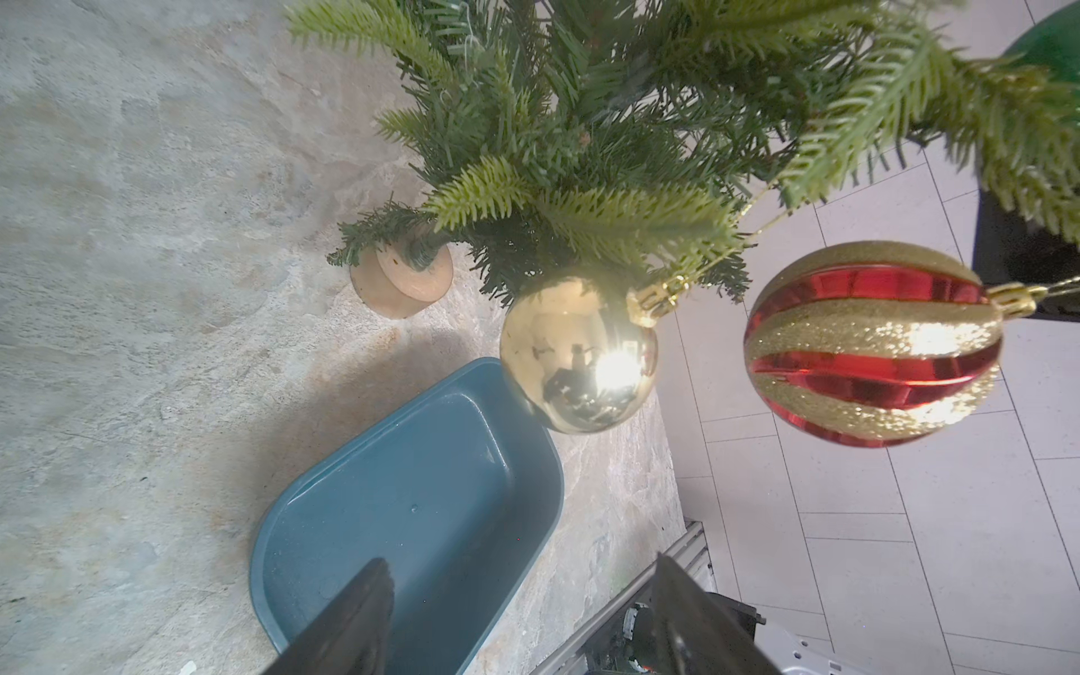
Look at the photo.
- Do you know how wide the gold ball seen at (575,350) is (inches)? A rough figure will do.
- 2 in
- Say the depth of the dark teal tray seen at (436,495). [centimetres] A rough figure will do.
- 34 cm
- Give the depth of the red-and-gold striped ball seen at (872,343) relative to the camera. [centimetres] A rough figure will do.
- 14 cm
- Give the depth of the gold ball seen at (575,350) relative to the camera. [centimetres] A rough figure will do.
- 12 cm
